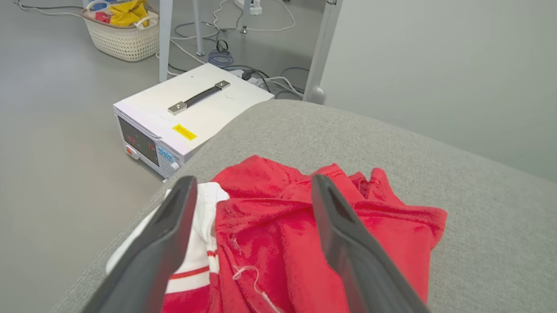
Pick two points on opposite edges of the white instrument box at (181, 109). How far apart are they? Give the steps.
True size ≈ 37.1 cm
Endpoints: (125, 153), (230, 72)
Size in the image = √((230 − 125)² + (153 − 72)²) = 133 px
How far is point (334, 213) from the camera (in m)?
0.086
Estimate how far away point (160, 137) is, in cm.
63.1
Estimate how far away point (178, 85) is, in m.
0.774
